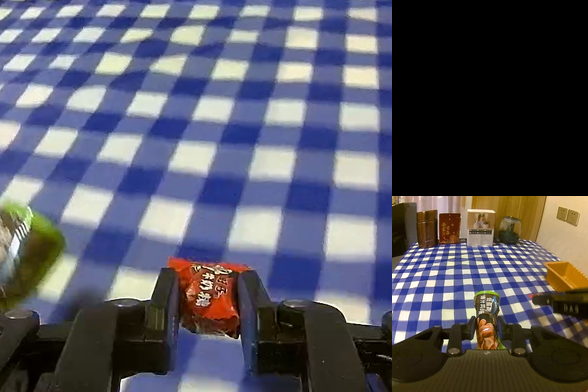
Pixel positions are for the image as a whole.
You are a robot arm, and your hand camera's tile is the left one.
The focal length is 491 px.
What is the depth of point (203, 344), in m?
0.224
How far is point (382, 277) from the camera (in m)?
0.235
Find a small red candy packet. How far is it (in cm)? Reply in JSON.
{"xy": [210, 293], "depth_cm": 12.8}
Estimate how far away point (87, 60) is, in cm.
43.5
